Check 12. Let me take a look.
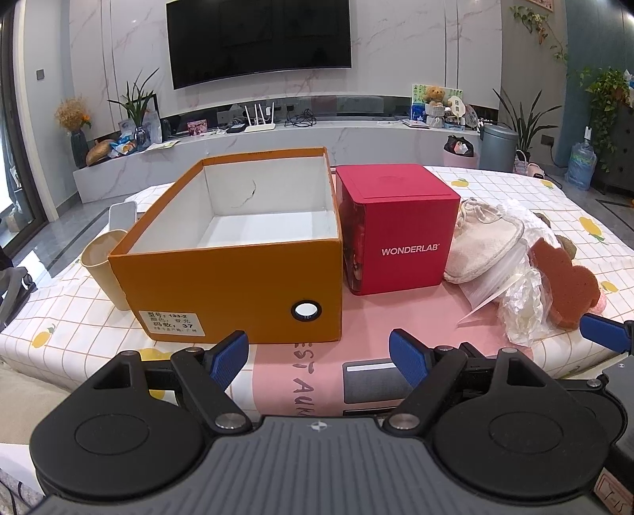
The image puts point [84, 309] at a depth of 32 cm.
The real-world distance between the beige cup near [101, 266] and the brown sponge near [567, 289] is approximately 54 cm.
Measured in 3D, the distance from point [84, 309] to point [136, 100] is 210 cm.
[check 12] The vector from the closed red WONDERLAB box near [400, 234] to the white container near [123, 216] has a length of 45 cm.
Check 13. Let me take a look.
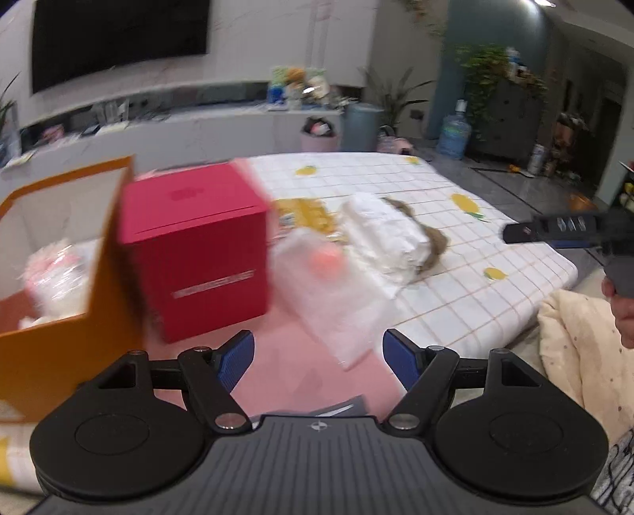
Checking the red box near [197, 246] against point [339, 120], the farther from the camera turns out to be point [339, 120].
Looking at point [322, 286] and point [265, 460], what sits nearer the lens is point [265, 460].
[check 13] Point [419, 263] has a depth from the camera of 33 cm.
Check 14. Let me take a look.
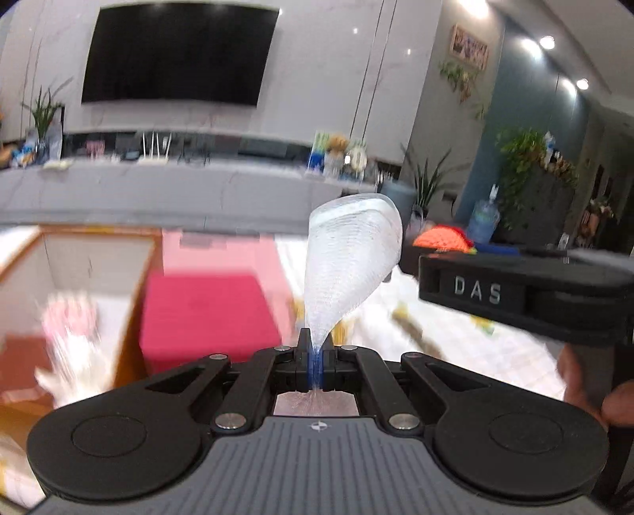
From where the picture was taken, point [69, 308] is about 30 cm away.
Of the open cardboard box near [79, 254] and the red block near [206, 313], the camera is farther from the open cardboard box.
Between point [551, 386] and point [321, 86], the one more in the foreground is point [551, 386].
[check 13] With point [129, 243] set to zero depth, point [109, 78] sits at 102 cm.
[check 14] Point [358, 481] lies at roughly 4 cm from the camera.
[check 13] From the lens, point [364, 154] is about 73 cm away.
